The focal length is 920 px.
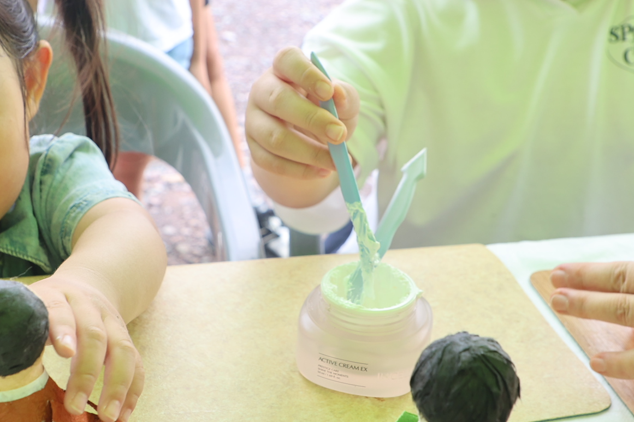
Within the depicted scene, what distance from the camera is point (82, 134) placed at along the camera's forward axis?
1105 millimetres

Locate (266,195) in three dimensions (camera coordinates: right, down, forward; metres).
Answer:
(-0.06, -0.02, 1.01)

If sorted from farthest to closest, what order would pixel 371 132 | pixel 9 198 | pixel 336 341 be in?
pixel 371 132 → pixel 9 198 → pixel 336 341

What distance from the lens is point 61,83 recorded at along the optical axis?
1.08m

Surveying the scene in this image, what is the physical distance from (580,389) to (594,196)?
0.56 metres

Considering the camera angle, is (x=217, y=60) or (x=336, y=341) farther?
(x=217, y=60)

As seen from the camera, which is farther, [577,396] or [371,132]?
[371,132]

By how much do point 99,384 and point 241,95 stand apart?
2371 mm

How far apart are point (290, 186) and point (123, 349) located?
0.42 metres

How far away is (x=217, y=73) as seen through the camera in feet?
6.32

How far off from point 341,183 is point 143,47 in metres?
0.55

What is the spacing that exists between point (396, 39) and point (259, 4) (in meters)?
2.45

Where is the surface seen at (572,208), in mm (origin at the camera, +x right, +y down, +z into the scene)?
(342, -5, 1246)

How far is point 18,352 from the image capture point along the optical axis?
46 centimetres

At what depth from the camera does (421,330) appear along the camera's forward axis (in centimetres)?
70

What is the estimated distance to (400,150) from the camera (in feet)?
3.94

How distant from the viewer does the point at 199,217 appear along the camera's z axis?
237 cm

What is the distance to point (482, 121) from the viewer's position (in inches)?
47.3

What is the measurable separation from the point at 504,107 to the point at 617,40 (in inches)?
6.6

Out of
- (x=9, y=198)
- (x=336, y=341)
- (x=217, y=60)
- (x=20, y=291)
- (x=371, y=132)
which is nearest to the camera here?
(x=20, y=291)

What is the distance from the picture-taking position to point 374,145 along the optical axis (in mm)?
1114

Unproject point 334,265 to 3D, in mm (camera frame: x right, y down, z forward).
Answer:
(16, 50, 853)

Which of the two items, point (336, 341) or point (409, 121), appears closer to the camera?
point (336, 341)
